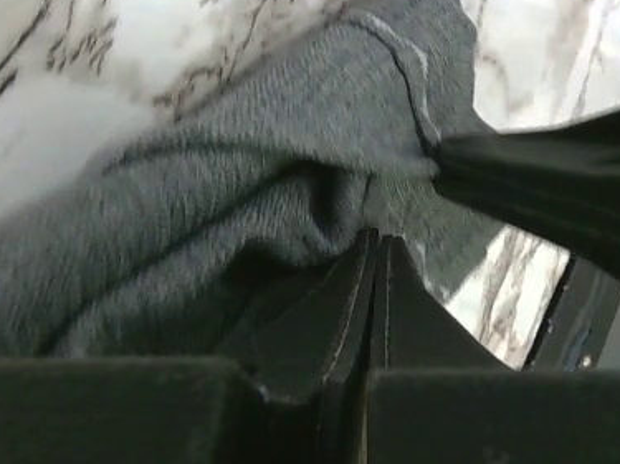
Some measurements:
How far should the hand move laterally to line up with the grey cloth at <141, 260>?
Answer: Left 3.6 cm.
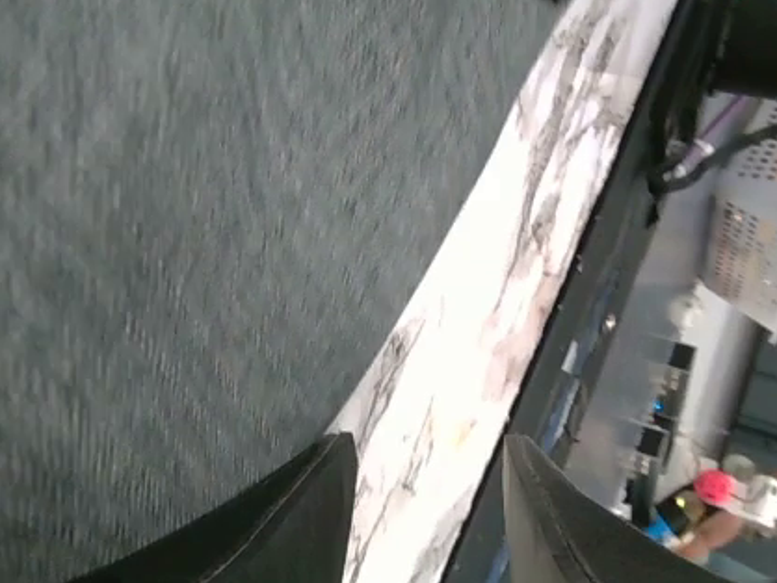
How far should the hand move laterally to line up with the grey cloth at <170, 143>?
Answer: Left 2.6 cm.
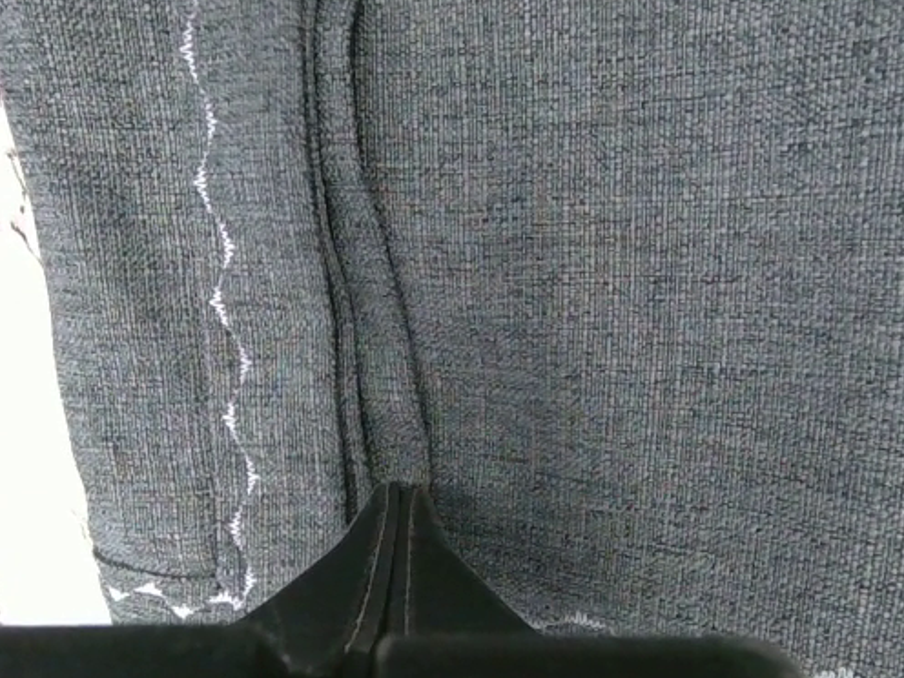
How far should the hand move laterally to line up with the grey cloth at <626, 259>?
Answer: Right 3.8 cm.
